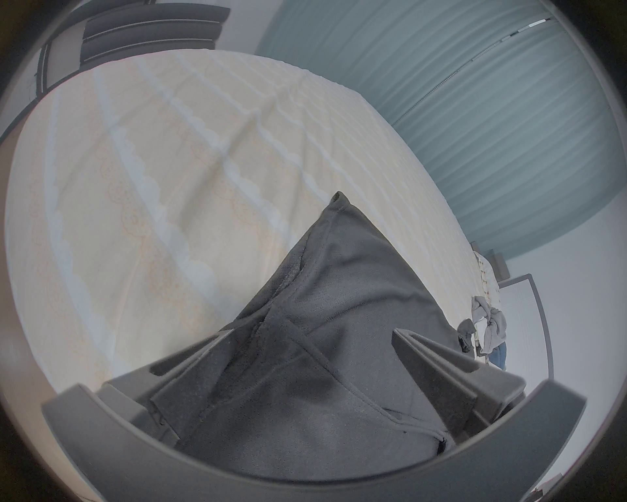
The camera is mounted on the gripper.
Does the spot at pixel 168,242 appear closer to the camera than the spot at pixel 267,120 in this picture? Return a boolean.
True
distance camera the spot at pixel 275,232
0.139 meters
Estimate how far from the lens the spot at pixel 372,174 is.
0.301 meters
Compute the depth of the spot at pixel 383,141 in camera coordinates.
0.493 meters
